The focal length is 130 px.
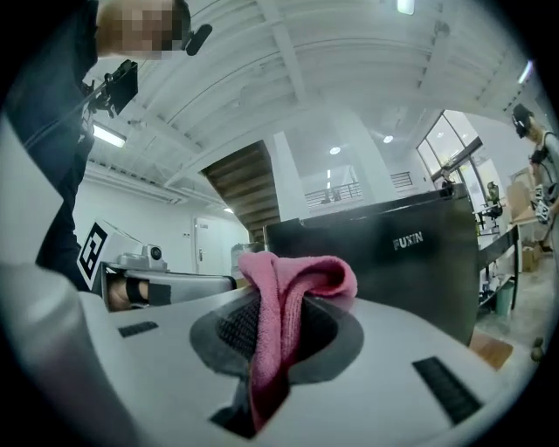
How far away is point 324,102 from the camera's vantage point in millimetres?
1220

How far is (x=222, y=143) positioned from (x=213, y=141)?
0.380 metres

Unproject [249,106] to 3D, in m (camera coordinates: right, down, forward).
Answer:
(-0.353, -1.483, 1.378)

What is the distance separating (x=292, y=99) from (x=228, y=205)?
233.4cm

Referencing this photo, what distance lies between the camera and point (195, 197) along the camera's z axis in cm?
282.9

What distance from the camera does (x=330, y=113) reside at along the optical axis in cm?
128.1

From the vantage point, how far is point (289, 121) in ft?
4.735

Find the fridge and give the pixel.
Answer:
(392, 252)

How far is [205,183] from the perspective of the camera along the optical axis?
8.319 ft

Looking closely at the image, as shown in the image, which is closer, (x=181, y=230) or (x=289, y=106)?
(x=289, y=106)

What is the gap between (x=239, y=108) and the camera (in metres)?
1.373

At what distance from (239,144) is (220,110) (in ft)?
1.768

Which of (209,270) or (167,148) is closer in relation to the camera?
(167,148)

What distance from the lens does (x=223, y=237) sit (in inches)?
168.08

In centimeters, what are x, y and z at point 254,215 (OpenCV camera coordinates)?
(-51.7, -12.6, 306.4)

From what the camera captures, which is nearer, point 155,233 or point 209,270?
point 155,233

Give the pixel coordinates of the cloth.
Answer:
(287, 300)

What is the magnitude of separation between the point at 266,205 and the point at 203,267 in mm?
2498

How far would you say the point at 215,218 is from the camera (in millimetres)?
4097
